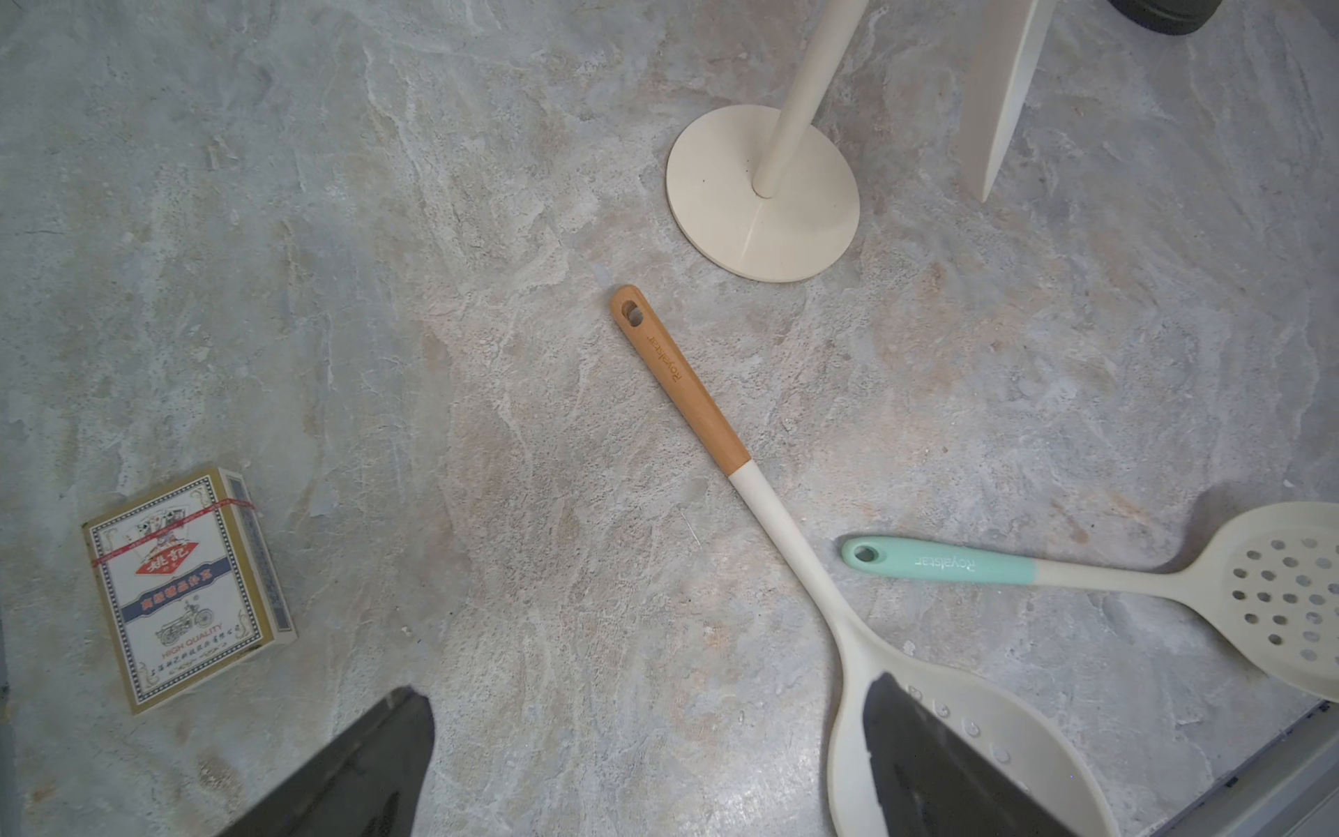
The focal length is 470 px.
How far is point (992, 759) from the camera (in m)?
0.246
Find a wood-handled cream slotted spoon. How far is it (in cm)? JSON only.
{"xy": [1001, 727], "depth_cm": 25.2}
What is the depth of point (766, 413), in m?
0.287
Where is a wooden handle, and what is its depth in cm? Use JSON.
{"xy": [634, 315], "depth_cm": 28.1}
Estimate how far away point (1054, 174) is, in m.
0.368
